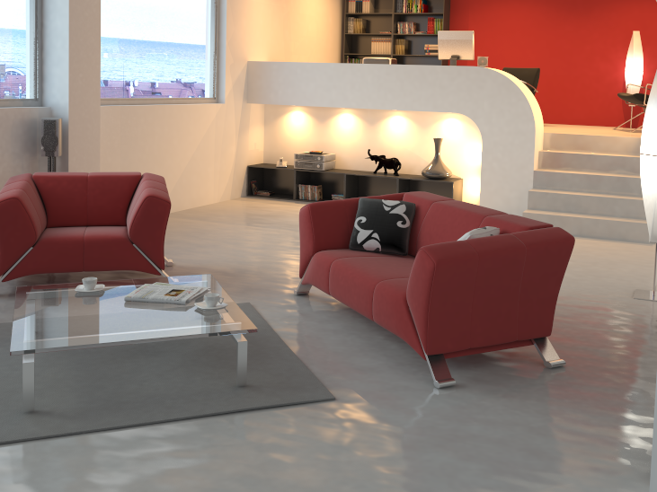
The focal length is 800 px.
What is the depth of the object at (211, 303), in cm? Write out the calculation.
Endpoints: (194, 306), (223, 299)
Real span ≈ 15.9 cm
Span in the image = √((223 - 194)² + (306 - 299)²) = 30 px
Depth = focal length × real span / span in the image = 800 × 15.9 / 30 = 424.0 cm
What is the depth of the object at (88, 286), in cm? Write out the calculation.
Endpoints: (75, 287), (106, 288)
Real span ≈ 17.1 cm
Span in the image = √((106 - 75)² + (288 - 287)²) = 31 px
Depth = focal length × real span / span in the image = 800 × 17.1 / 31 = 441.3 cm
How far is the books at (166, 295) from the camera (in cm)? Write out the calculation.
Endpoints: (124, 300), (207, 288)
Real span ≈ 46.1 cm
Span in the image = √((207 - 124)² + (300 - 288)²) = 84 px
Depth = focal length × real span / span in the image = 800 × 46.1 / 84 = 439.0 cm
